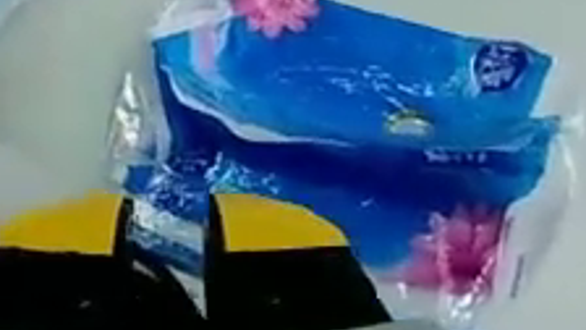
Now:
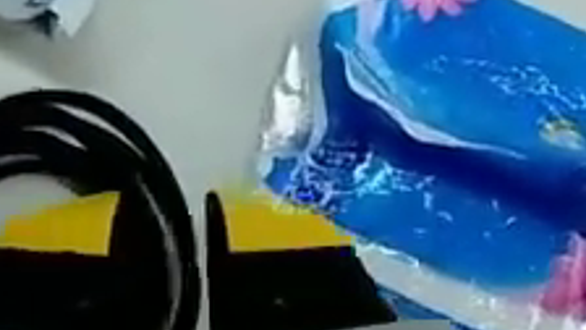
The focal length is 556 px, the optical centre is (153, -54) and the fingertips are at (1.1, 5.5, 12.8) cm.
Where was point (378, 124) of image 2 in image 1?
[213, 130]
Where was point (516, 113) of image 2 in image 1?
[350, 108]
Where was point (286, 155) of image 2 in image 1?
[140, 164]
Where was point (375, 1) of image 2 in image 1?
[216, 26]
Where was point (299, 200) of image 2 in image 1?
[159, 202]
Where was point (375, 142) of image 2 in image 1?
[223, 147]
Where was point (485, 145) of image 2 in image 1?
[313, 139]
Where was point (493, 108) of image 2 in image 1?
[325, 106]
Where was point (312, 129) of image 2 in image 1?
[157, 140]
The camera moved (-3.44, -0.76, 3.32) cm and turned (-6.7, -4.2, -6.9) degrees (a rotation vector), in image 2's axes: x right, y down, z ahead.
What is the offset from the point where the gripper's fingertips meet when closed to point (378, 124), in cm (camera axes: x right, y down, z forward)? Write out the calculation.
In image 1: (213, 130)
Lens distortion: too large to triangulate
Estimated depth ≈ 13.3 cm
Right of the camera ≈ 5.9 cm
Down from the camera ≈ 4.7 cm
From the fingertips = (right, down, depth) − fingertips = (5.9, 4.7, 13.3) − (1.1, 5.5, 12.8) = (4.8, -0.8, 0.5) cm
Between the fingers? maybe
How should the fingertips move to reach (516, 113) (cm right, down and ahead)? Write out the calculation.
In image 1: (350, 108)
Lens distortion: too large to triangulate
Estimated depth ≈ 13.7 cm
Right of the camera ≈ 11.0 cm
Down from the camera ≈ 5.1 cm
From the fingertips = (right, down, depth) − fingertips = (11.0, 5.1, 13.7) − (1.1, 5.5, 12.8) = (9.9, -0.4, 0.9) cm
Between the fingers? no
